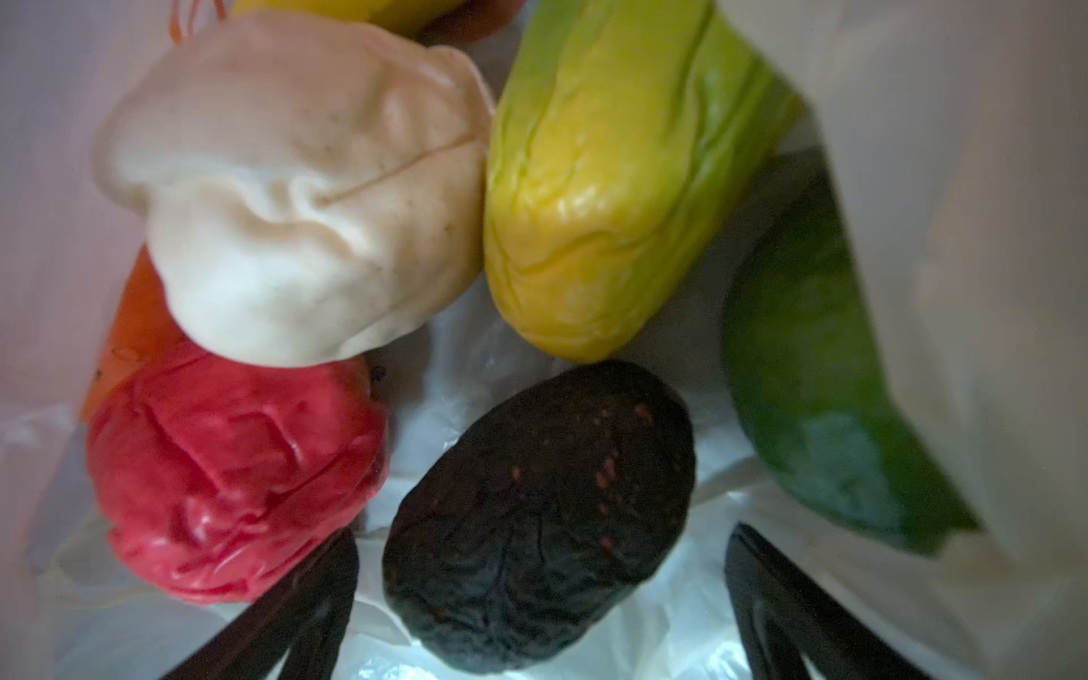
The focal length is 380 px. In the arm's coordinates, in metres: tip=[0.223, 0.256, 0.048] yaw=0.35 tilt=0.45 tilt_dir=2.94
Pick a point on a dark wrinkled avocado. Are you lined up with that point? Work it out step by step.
Dark wrinkled avocado: pixel (539, 506)
Going straight down, the gripper lands at: (533, 548)
Gap right in the picture ≈ 0.005 m
Gap up in the picture ≈ 0.020 m
Picture right, in the arm's axes = (cos(yaw), sin(yaw)) = (cos(0.35), sin(0.35)) = (0.939, 0.343)
Picture up, in the arm's axes = (-sin(yaw), cos(yaw)) = (-0.343, 0.939)
Move = gap right * picture right + gap up * picture up = 0.005 * (0.939, 0.343) + 0.020 * (-0.343, 0.939) = (-0.002, 0.020) m
Goal = tip + move = (0.223, 0.256) + (-0.002, 0.020) = (0.221, 0.276) m
Length of the move = sqrt((-0.002)^2 + 0.020^2) = 0.02010 m
Lined up (within 0.02 m)? 0.02010 >= 0.02, so no
